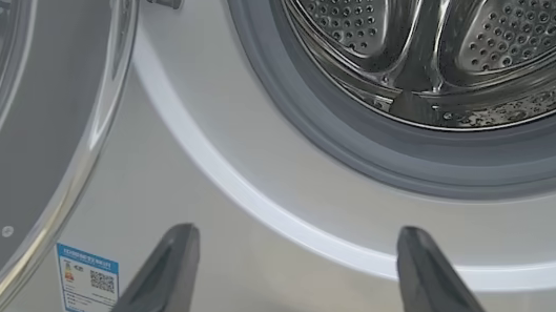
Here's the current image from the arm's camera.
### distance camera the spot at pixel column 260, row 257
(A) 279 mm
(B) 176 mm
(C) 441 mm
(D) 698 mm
C

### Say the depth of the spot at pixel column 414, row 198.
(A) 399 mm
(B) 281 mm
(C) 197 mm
A

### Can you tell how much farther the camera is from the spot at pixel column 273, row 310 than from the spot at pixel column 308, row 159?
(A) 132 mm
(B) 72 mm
B

